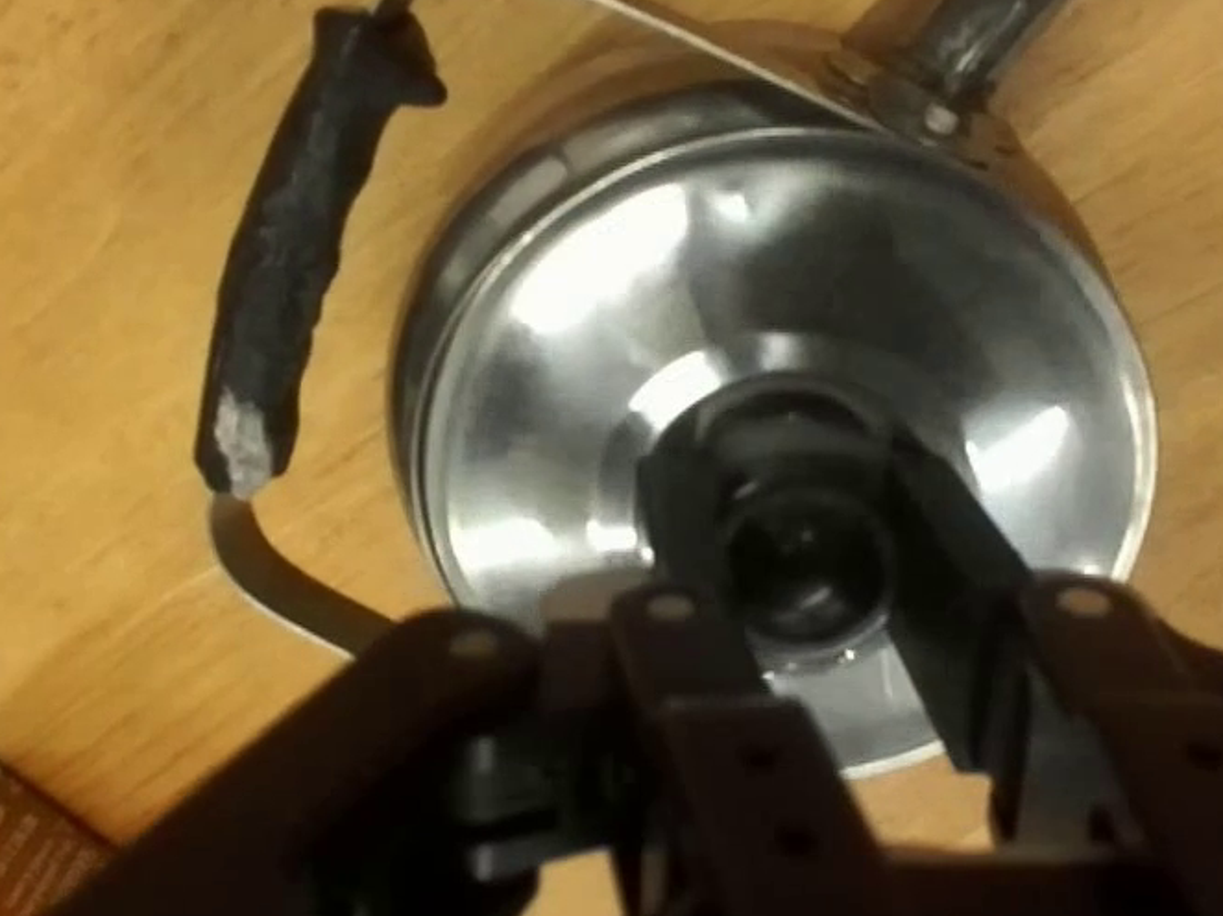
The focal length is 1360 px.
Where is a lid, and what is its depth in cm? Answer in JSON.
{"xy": [776, 252], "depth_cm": 16.6}
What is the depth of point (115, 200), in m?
0.259
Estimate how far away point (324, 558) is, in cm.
28.6
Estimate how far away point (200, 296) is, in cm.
26.5
